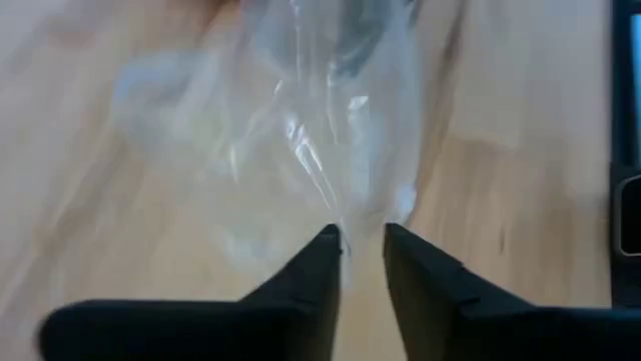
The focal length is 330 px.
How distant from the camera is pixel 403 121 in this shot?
21.2cm

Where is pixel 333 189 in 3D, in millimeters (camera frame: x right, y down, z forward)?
(6, 3, 197)

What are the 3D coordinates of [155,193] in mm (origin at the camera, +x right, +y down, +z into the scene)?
(-103, 6, 199)

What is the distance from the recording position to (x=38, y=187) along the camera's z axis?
0.202 metres

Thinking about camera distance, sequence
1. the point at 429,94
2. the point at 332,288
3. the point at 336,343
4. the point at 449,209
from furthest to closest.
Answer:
the point at 429,94 > the point at 449,209 > the point at 336,343 > the point at 332,288

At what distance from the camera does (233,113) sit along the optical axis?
0.218 metres

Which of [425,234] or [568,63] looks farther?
[568,63]

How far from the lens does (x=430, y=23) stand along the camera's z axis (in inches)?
9.52

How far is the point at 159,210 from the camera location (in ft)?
0.638

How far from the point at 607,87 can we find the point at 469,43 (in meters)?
0.096

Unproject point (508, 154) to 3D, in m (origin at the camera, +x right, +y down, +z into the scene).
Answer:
(0.116, -0.018, 0.202)

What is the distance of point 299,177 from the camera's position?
0.200 metres

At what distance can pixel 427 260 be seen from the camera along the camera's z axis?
76 millimetres

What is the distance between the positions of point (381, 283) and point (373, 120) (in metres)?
0.102

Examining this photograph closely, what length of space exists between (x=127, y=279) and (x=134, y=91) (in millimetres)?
129

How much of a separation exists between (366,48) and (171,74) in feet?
0.463

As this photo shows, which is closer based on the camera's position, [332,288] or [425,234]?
[332,288]

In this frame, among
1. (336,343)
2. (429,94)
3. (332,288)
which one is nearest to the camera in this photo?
(332,288)

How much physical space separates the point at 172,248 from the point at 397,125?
0.512 ft

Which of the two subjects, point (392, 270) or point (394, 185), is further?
point (394, 185)

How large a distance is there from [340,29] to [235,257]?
17.9 centimetres

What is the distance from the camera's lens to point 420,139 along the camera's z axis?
0.207 metres

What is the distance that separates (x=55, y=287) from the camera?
17.9 centimetres
